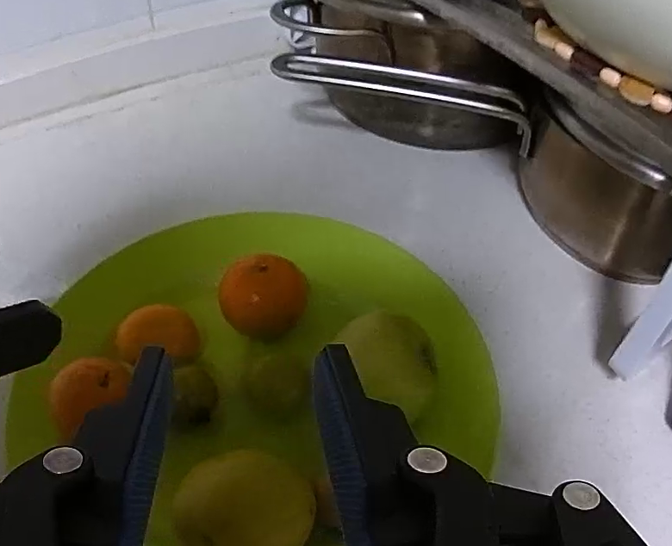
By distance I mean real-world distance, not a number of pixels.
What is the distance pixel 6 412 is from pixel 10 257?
11.4 cm

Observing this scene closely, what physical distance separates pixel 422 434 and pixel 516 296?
4.19 inches

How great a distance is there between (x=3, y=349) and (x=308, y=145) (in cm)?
29.4

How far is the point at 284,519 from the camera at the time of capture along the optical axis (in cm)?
16.2

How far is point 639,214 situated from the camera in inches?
10.10

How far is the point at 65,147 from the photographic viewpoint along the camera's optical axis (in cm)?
37.0

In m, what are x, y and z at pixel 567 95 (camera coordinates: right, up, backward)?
(0.103, 0.073, -0.207)

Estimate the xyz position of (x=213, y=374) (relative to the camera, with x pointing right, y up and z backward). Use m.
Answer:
(-0.057, -0.048, -0.244)

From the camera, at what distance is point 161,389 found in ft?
0.333

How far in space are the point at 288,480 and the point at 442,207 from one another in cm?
21.3

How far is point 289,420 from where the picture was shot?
22.9 centimetres

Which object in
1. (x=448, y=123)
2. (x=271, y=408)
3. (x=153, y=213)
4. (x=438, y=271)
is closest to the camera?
(x=271, y=408)

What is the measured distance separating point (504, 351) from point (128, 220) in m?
0.237

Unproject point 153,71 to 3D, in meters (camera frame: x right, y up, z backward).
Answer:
(-0.159, 0.179, -0.427)

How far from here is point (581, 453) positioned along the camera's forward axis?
0.733ft

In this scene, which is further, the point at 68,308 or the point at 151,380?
the point at 68,308

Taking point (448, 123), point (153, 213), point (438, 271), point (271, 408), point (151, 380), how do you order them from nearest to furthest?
point (151, 380)
point (271, 408)
point (438, 271)
point (153, 213)
point (448, 123)

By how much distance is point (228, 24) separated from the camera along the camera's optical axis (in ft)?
1.413

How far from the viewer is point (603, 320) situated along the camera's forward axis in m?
0.274

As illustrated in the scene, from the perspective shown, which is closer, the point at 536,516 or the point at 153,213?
the point at 536,516

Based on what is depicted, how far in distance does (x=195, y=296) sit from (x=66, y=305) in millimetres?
68

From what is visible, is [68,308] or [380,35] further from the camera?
[380,35]

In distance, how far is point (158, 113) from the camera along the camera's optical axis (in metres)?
0.403
